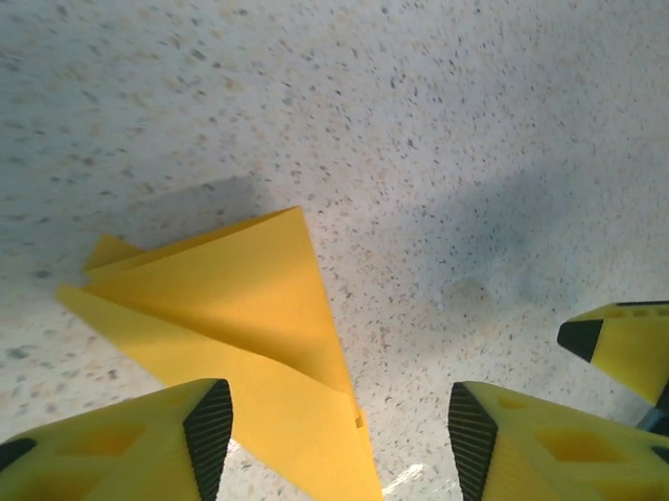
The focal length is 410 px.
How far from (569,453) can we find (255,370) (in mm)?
122

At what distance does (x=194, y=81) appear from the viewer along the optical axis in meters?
0.158

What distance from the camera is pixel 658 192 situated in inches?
14.89

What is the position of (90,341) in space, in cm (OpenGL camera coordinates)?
(-8.5, -3.2, -14.1)

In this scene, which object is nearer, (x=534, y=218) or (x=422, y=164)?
(x=422, y=164)

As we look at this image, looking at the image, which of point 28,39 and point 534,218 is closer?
point 28,39

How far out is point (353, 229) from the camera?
0.652 ft

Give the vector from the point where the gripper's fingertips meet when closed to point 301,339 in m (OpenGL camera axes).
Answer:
(-0.015, -0.005, -0.083)

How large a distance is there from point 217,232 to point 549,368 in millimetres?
255

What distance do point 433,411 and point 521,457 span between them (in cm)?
18.0

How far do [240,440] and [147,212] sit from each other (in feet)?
0.330

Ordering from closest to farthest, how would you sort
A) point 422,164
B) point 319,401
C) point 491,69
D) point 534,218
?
point 319,401 → point 422,164 → point 491,69 → point 534,218

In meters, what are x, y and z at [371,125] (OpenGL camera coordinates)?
(0.019, 0.062, -0.203)

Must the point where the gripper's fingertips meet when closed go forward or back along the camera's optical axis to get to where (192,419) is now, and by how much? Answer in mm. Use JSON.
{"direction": "back", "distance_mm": 19}

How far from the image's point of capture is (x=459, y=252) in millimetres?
238

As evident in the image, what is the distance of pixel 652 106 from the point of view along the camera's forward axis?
0.369 metres

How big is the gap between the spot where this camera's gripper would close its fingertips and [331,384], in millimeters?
96

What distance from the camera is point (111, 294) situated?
0.140m

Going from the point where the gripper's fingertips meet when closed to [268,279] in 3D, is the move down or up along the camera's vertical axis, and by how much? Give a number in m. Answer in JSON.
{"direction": "up", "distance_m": 0.022}

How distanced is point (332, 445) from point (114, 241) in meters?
0.130

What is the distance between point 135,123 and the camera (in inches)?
5.80

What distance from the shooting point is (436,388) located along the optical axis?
0.754 feet

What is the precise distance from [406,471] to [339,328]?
0.307 ft

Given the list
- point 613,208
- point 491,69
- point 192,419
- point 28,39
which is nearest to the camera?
point 192,419

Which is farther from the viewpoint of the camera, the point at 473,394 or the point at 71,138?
the point at 71,138

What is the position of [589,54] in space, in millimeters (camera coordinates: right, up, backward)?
(196, 151, -310)

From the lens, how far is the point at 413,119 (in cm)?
21.7
